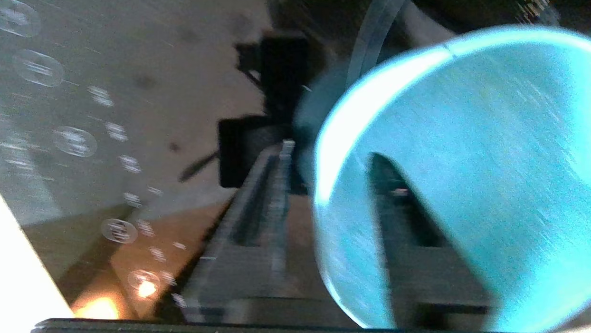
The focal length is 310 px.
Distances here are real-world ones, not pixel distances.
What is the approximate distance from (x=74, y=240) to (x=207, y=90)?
0.113 m

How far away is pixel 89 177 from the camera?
16.2cm

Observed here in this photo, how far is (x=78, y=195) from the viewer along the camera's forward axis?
16.4 centimetres

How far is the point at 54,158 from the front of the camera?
6.20 inches

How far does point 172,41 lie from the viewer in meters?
0.150

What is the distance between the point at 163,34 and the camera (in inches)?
5.84

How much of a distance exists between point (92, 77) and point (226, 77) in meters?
0.063

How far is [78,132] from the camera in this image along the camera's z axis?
0.155 m

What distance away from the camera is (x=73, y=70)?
0.147 m

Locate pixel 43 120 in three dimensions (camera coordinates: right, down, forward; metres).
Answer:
(-0.124, -0.023, 0.152)

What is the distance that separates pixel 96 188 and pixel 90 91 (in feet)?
0.166

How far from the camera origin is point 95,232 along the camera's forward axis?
0.172m

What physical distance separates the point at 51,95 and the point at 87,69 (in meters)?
0.022

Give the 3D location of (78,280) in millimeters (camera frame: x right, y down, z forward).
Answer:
(-128, 68, 182)
